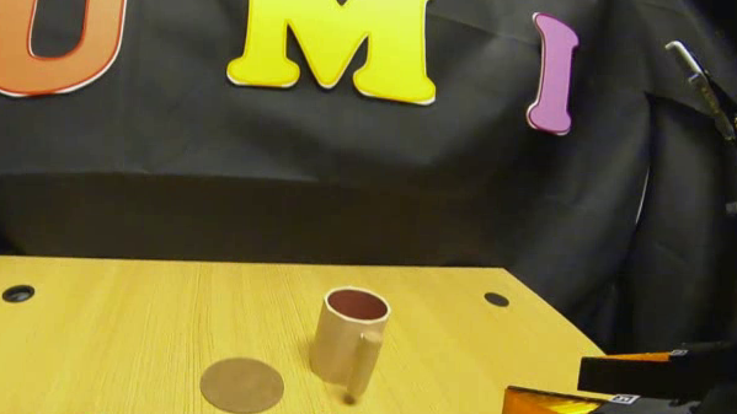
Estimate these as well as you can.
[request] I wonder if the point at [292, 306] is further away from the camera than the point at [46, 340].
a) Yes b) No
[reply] a)
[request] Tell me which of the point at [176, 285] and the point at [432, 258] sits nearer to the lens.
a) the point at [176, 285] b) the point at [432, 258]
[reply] a)
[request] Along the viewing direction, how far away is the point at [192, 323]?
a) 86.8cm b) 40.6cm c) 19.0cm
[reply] b)
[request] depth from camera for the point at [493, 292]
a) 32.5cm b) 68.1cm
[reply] b)
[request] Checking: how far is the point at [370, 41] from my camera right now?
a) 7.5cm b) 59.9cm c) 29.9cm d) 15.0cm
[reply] b)
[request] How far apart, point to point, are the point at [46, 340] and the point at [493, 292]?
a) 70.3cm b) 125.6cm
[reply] a)
